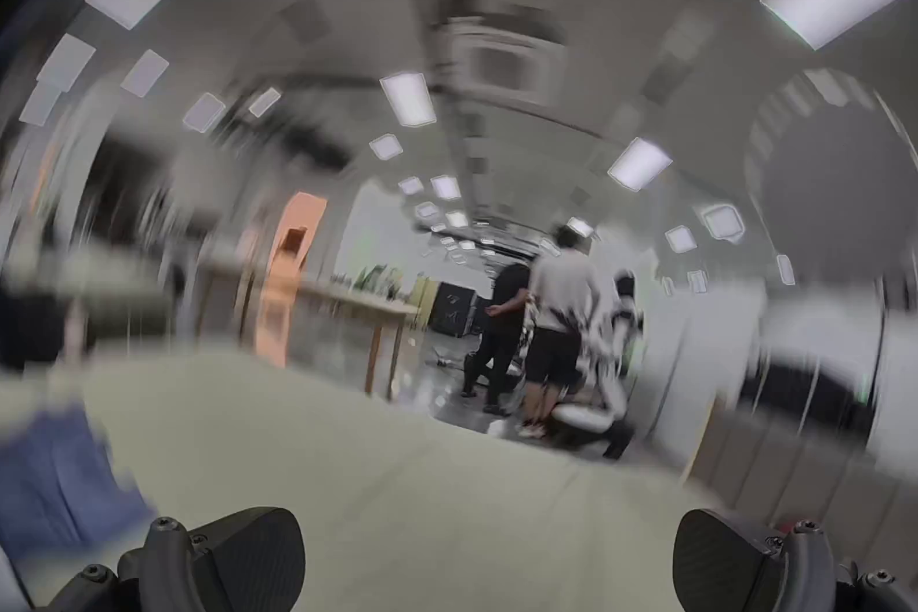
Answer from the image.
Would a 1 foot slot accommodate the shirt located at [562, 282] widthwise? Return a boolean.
False
